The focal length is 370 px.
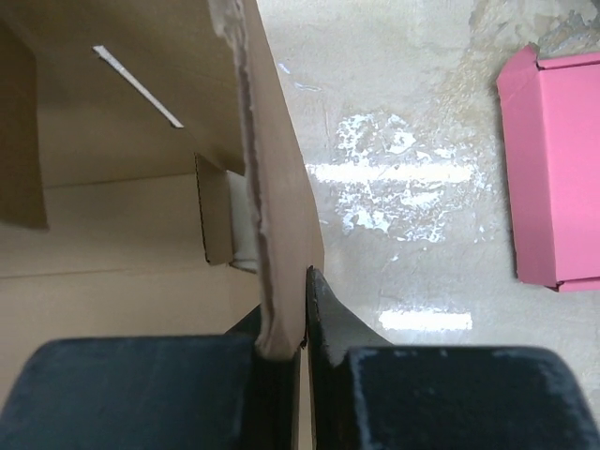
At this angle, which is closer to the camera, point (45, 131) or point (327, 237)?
point (45, 131)

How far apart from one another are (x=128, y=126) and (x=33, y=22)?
0.064 meters

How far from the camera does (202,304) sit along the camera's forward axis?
0.243m

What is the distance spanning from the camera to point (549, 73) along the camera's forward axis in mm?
198

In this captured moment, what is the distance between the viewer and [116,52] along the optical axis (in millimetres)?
113

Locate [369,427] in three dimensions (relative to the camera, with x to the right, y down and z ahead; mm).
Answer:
(5, 16, 29)

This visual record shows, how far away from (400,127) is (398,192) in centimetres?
4.1

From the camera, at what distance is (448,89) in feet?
0.748

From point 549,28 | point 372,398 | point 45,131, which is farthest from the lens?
point 549,28

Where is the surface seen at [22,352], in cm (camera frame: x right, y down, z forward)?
(-19.5, 8.4, 24.9)

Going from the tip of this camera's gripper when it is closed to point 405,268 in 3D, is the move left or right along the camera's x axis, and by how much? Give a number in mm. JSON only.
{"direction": "right", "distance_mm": 64}

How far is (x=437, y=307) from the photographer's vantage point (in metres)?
0.235

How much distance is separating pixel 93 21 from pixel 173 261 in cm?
16.5

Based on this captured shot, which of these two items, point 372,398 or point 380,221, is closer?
point 372,398

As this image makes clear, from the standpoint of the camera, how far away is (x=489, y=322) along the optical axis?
0.764ft

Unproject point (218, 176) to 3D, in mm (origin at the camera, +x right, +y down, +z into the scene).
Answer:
(-54, -33, 227)

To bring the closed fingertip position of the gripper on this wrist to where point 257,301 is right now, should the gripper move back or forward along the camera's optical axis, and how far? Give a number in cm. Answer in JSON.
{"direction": "forward", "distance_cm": 9.2}

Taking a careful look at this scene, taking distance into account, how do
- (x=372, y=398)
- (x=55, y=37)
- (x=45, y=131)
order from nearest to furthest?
(x=372, y=398)
(x=55, y=37)
(x=45, y=131)

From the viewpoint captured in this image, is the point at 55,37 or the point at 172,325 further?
the point at 172,325

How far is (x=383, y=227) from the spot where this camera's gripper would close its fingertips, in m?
0.101

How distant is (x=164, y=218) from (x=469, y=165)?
197 mm

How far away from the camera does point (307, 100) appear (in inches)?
9.20

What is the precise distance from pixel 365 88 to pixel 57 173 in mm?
195

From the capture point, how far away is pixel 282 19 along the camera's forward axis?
232 mm

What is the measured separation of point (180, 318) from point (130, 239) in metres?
0.061

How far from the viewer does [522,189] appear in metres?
0.215

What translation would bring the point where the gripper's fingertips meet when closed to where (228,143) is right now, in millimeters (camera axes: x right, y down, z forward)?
(-38, -61, 33)
